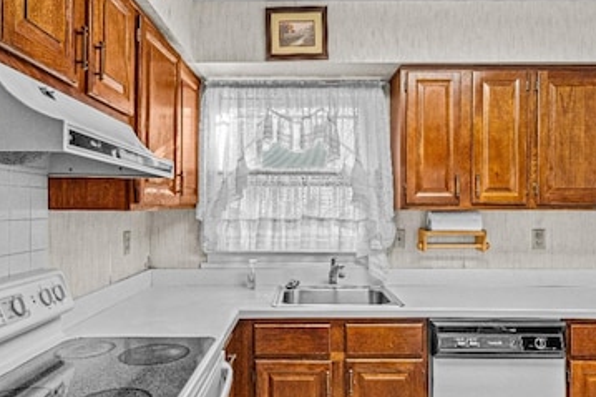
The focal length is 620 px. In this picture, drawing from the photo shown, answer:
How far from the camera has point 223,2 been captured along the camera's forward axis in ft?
10.9

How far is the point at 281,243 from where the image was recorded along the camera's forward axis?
11.5 feet

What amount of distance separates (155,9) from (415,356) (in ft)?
6.10

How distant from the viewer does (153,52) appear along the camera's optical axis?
243 cm

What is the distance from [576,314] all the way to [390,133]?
134 cm

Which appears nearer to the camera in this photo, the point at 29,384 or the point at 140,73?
the point at 29,384

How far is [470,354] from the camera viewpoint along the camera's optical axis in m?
2.77

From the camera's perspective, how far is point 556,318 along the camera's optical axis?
9.17 feet

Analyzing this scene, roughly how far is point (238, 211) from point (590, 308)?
1.86 metres

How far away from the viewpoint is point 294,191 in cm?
352

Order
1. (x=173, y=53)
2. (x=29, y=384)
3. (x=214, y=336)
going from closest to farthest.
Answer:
(x=29, y=384) < (x=214, y=336) < (x=173, y=53)

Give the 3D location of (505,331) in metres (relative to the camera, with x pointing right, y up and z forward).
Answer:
(0.94, -0.60, 2.79)

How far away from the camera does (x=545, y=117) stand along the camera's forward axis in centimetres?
320

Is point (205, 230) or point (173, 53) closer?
point (173, 53)

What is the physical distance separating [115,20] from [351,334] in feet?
5.52

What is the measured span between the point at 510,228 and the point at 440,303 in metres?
0.82

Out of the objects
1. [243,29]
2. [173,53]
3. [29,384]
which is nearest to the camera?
[29,384]

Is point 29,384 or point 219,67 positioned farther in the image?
point 219,67

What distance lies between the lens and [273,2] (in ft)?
10.8

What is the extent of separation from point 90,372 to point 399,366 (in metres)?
1.57

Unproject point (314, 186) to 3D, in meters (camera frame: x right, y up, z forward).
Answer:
(0.09, 0.06, 3.52)

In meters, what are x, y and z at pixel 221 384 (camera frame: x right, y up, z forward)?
(-0.25, -0.60, 2.01)

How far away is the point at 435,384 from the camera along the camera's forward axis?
2.79 metres
